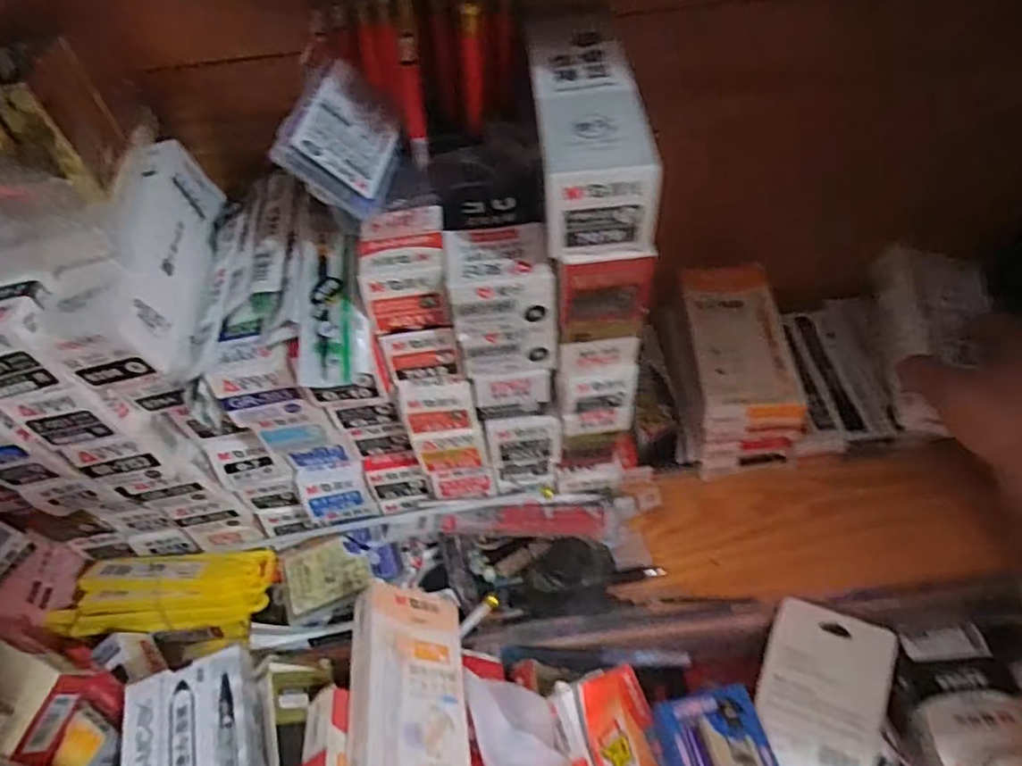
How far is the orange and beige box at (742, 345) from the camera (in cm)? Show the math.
Edges: (725, 267), (760, 426)
Real size ≈ 12.9 cm
Size in pixels = √((760 − 725)² + (426 − 267)²) = 163 px
Focal length ≈ 630 px
Distance from the camera = focal length × real size ÷ size in pixels = 630 × 12.9 ÷ 163 = 49.9 cm
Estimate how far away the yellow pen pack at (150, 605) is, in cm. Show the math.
Edges: (48, 614), (269, 600)
Real size ≈ 16.3 cm
Size in pixels = √((269 − 48)² + (614 − 600)²) = 221 px
Distance from the camera = focal length × real size ÷ size in pixels = 630 × 16.3 ÷ 221 = 46.5 cm
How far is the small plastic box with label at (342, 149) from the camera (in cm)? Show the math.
Edges: (370, 87), (312, 195)
Real size ≈ 6.5 cm
Size in pixels = √((370 − 312)² + (195 − 87)²) = 123 px
Distance from the camera = focal length × real size ÷ size in pixels = 630 × 6.5 ÷ 123 = 33.3 cm
